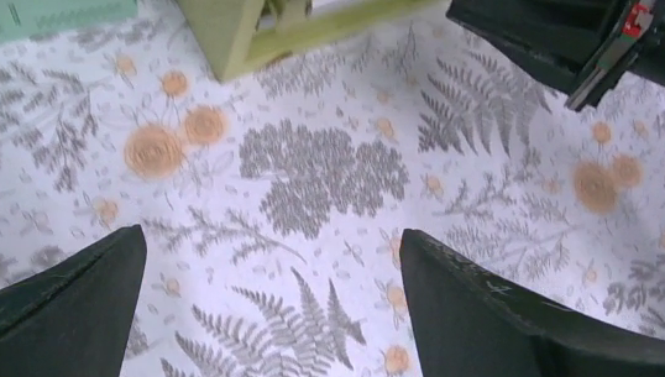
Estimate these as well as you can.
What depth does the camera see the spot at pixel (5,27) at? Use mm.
About 332 millimeters.
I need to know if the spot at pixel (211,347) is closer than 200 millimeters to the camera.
no
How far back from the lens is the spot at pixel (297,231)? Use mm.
I'd estimate 378 millimeters.
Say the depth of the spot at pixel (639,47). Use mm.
Looks like 286 millimeters.
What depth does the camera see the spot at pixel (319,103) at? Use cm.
The spot at pixel (319,103) sits about 41.3 centimeters away.
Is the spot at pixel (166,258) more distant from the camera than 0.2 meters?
yes
